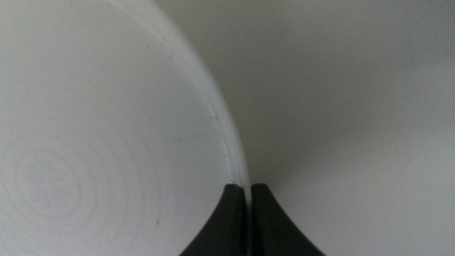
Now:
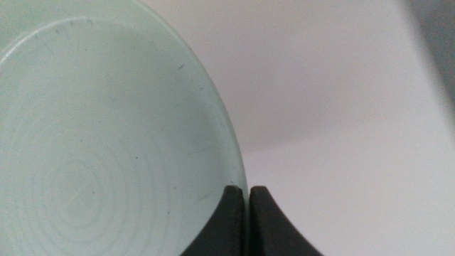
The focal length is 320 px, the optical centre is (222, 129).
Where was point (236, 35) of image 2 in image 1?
out of view
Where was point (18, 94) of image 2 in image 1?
out of view
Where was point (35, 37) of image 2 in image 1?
out of view
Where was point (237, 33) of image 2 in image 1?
out of view
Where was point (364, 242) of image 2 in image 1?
out of view
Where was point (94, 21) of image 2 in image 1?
out of view
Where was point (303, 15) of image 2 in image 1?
out of view
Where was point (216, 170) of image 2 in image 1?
moved
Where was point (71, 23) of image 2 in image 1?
out of view
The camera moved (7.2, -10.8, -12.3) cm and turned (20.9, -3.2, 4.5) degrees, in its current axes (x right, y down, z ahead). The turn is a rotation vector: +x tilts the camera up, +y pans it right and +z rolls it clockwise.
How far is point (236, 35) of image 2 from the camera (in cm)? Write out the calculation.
In image 1: out of view, so can't triangulate
Estimated depth ≈ 25.0 cm
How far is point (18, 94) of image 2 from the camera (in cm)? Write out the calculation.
In image 1: out of view, so can't triangulate
Estimated depth ≈ 15.7 cm
